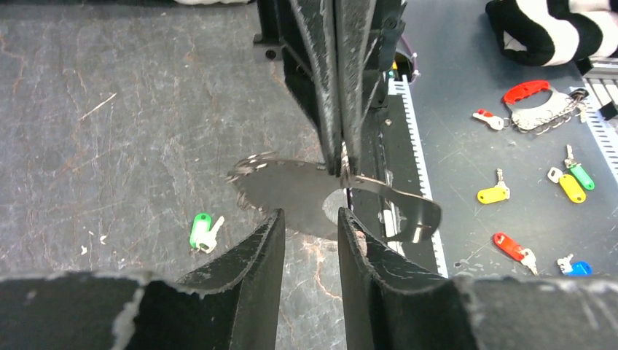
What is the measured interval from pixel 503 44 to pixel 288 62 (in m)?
0.645

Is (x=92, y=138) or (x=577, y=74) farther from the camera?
(x=577, y=74)

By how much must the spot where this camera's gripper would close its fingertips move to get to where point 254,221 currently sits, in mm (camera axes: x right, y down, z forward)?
(-81, 45, 290)

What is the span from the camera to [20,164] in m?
0.441

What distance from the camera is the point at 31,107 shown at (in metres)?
0.482

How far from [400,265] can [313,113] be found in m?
0.090

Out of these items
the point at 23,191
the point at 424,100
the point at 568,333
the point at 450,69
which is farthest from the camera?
the point at 450,69

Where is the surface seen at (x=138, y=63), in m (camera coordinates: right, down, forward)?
(-0.304, -0.195, 0.540)

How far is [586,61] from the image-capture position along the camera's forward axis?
62.9 centimetres

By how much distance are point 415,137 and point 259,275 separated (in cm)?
49.0

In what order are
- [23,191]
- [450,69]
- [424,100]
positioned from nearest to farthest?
[23,191] < [424,100] < [450,69]

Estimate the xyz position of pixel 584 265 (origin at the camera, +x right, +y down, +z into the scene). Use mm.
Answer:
(394, 130, 455)

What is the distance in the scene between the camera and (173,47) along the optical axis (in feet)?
1.850

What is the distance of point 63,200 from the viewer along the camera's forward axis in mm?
425

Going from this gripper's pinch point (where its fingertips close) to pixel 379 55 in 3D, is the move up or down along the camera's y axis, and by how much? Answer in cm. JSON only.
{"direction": "up", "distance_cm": 8.3}

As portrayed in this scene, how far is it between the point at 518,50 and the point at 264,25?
63.1cm

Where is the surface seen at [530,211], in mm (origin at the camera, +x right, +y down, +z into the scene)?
(337, 55, 487)

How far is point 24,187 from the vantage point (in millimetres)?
427

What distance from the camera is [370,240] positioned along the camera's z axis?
10.6 cm

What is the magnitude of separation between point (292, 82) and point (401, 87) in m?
0.454

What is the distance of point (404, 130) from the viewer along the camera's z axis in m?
0.531

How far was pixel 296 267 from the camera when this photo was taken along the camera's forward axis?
0.419 metres

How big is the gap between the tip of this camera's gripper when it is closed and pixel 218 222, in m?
0.315

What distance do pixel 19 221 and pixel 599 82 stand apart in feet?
3.338

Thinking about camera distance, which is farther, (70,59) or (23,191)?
(70,59)

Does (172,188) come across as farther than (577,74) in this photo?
No

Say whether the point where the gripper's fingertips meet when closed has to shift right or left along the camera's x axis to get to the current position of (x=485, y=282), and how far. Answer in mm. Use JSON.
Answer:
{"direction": "right", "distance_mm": 20}
